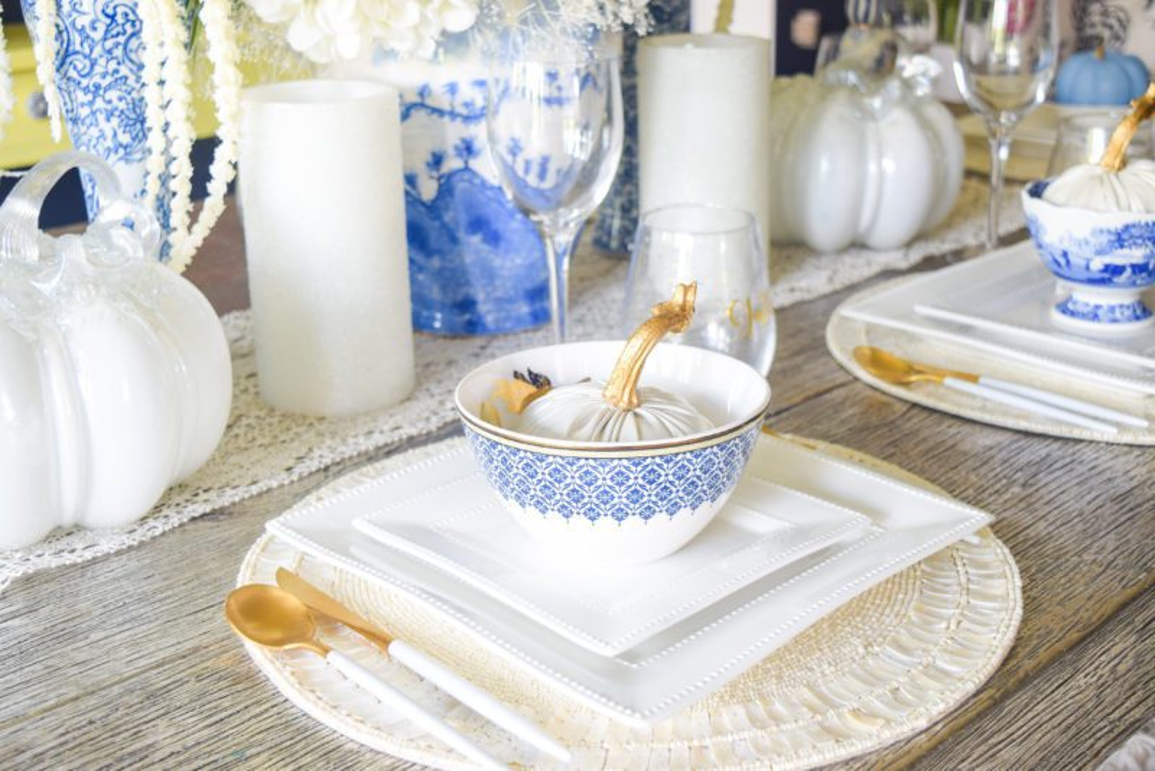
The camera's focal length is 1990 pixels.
Could you tell me how far apart the white square plate @ [689, 638] and the white pillar candle @ [327, 246] really are?
=> About 43.1 centimetres.
How long is the white pillar candle @ [327, 246]?
=> About 20.8 centimetres.
How wide should I open the fingers to get around the blue and white chinoiserie bowl @ [620, 474]?
=> About 12.9 centimetres.
Hey, which is nearer the camera, the white square plate @ [689, 638] or the white pillar candle @ [327, 246]?
=> The white square plate.
Before I go further, how long is the white square plate @ [689, 638]?
=> About 33.8 centimetres.
Estimate the white pillar candle @ [327, 246]'s real width, not how big it looks in the image.
=> About 9.9 centimetres.
Give an estimate of the distance between the blue and white porcelain vase @ [459, 202] and the blue and white chinoiserie bowl @ [620, 474].
=> About 50.0 centimetres.
